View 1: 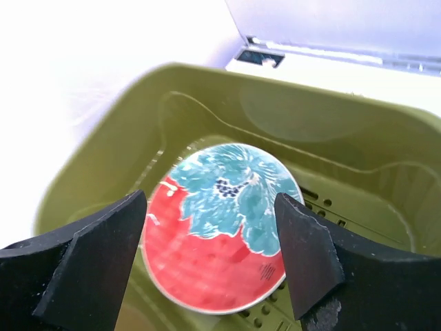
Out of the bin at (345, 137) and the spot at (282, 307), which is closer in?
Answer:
bin at (345, 137)
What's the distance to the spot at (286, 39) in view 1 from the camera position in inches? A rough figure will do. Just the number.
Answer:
21
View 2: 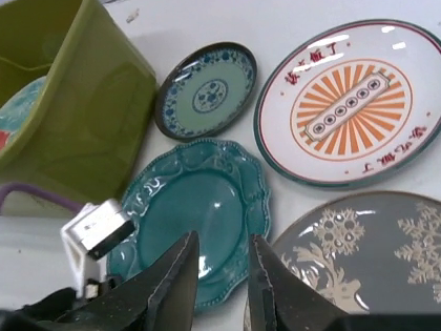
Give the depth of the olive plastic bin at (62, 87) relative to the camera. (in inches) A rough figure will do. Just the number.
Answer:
17
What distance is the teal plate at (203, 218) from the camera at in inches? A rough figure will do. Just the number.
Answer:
17
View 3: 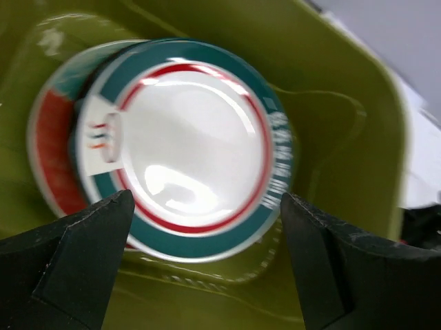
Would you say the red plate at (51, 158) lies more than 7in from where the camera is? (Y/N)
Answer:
Y
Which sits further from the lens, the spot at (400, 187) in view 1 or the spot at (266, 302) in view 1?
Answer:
spot at (266, 302) in view 1
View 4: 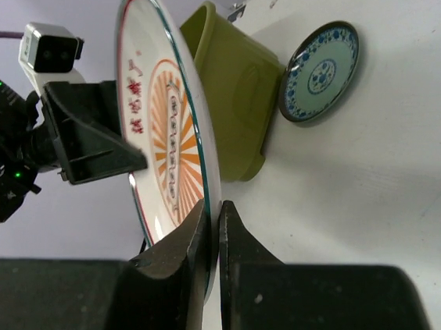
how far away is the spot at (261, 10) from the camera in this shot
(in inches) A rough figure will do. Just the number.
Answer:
28
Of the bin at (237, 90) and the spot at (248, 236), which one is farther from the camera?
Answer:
bin at (237, 90)
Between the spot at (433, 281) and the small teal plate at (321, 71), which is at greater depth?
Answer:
small teal plate at (321, 71)
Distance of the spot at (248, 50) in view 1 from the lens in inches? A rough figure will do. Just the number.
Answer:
22
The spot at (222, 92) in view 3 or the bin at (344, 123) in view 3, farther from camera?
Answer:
bin at (344, 123) in view 3
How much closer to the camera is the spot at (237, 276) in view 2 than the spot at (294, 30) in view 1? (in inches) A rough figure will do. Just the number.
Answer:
5
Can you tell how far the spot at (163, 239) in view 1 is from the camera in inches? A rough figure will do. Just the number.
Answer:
14
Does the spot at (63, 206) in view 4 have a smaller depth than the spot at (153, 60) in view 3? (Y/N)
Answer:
N
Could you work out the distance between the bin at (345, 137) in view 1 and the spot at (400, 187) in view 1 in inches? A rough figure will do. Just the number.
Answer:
3
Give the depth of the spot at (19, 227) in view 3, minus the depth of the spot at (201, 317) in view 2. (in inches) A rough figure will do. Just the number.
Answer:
-6
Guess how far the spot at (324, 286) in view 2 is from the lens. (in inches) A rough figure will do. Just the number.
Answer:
14
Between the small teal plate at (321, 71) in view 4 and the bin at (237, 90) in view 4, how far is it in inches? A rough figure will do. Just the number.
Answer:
5
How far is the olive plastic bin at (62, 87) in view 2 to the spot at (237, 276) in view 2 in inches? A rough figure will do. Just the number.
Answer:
10
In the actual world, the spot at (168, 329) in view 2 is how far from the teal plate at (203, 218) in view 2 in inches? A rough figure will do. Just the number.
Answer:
14
